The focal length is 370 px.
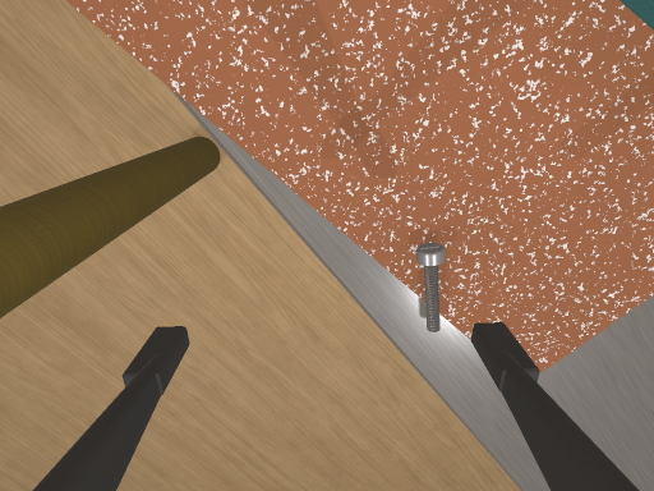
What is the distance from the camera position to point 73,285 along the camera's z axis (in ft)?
3.50

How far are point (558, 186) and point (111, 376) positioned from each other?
1.39 m

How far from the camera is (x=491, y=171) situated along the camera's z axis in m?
0.15

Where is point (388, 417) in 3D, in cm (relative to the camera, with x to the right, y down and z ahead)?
(20.9, 58.0, 124.9)

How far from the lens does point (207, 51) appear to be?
131 millimetres

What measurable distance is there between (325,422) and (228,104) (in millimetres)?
1303

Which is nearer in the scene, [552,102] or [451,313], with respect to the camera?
[552,102]

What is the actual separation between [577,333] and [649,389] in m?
0.06

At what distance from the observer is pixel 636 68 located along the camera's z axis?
131mm

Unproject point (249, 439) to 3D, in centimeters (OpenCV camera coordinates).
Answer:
(-27.2, 68.0, 130.0)

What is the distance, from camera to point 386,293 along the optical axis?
16.8 centimetres

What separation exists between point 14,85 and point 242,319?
0.80 m

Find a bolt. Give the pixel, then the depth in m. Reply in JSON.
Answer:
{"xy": [431, 261], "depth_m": 0.149}

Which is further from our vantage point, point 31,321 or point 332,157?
point 31,321

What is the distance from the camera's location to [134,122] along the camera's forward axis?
88.6 cm

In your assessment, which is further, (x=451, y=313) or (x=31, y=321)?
(x=31, y=321)

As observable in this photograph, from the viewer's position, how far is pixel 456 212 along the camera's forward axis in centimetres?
15.3

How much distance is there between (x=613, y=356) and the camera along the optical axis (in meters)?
0.18
